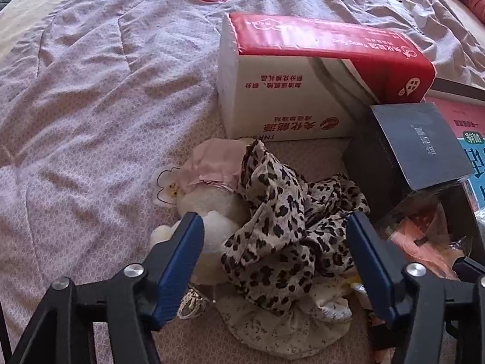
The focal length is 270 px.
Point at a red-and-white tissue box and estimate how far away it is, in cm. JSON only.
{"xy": [301, 76], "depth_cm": 17.2}
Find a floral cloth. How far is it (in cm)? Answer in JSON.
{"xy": [279, 326], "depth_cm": 12.8}
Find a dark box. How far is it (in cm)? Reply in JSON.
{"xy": [419, 147], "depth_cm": 17.3}
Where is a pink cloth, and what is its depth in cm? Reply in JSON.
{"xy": [214, 166], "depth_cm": 15.8}
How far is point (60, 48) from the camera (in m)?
0.212
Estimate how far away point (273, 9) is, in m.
0.337
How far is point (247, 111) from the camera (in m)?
0.185
